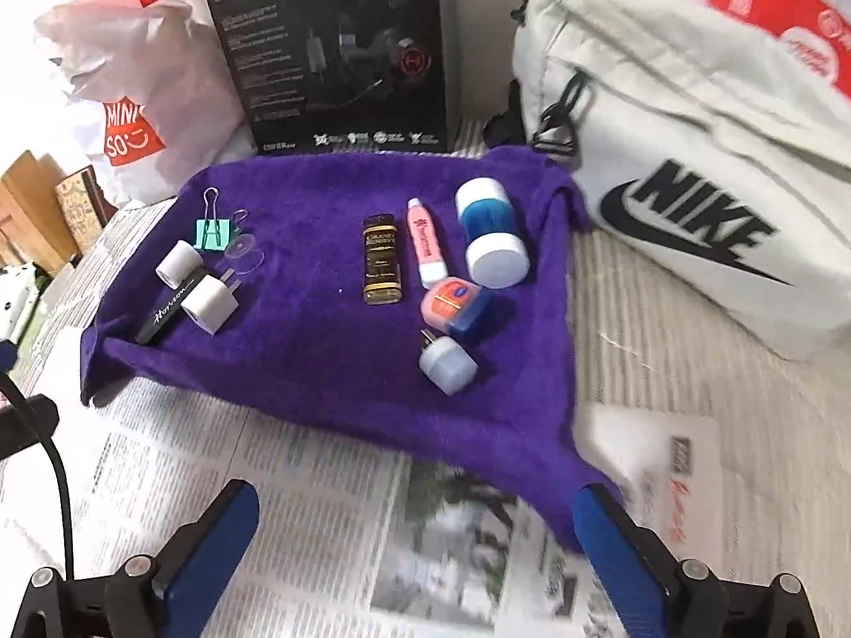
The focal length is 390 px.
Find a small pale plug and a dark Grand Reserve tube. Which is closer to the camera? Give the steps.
Small pale plug: at (446, 361), depth ≈ 19.4 cm
Dark Grand Reserve tube: at (382, 259), depth ≈ 24.7 cm
Compare the depths: 19.4 < 24.7
Closer to the camera: small pale plug
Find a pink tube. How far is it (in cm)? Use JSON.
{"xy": [426, 243], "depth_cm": 24.8}
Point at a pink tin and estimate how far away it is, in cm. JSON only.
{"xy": [450, 302], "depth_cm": 21.2}
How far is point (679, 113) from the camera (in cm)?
15.7
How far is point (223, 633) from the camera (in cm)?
15.6
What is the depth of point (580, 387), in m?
0.207
